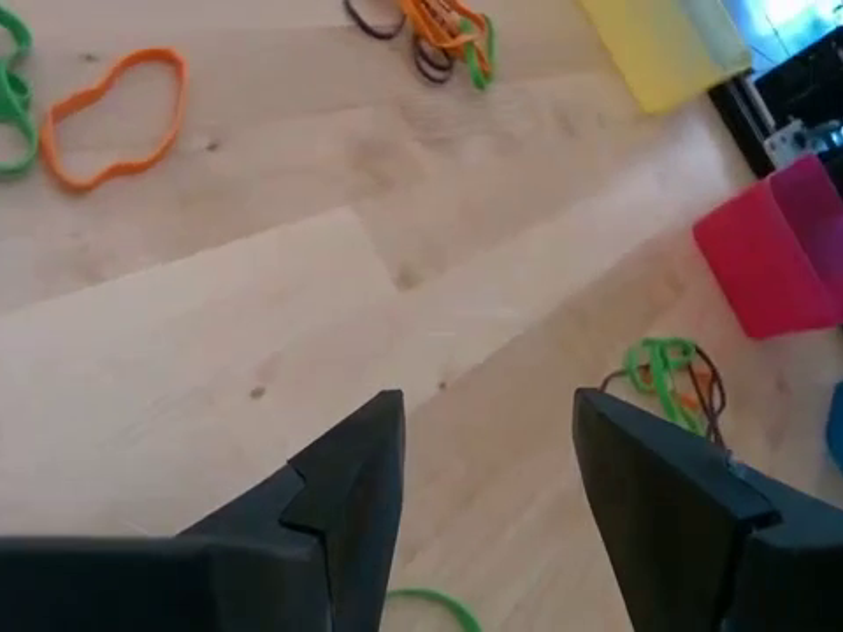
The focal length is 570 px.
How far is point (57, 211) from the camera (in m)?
0.185
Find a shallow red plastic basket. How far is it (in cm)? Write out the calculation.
Pixel: (782, 244)
Opposite edges: (750, 187), (827, 326)
Span in pixels = sqrt((827 - 750)**2 + (326 - 187)**2) = 159 px
Actual span ~ 12.0 cm
Distance from the camera = focal length * actual span / span in pixels = 570 * 12.0 / 159 = 43.0 cm
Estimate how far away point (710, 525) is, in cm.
6.3
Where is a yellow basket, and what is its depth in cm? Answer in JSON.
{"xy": [680, 51], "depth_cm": 46.8}
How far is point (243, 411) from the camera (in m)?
0.199
